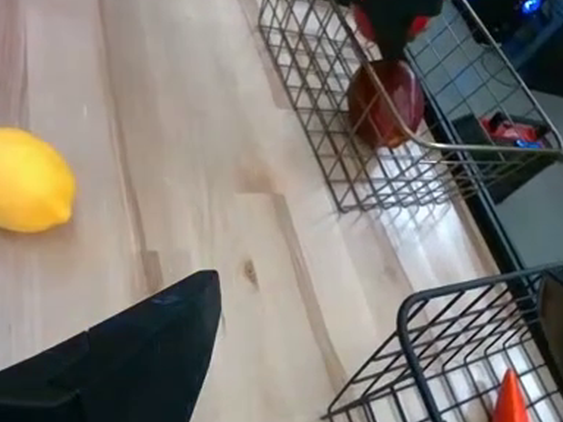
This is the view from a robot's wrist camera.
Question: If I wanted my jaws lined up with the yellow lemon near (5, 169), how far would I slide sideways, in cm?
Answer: left: 18.7 cm

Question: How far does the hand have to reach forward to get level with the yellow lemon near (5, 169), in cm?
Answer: 14.1 cm

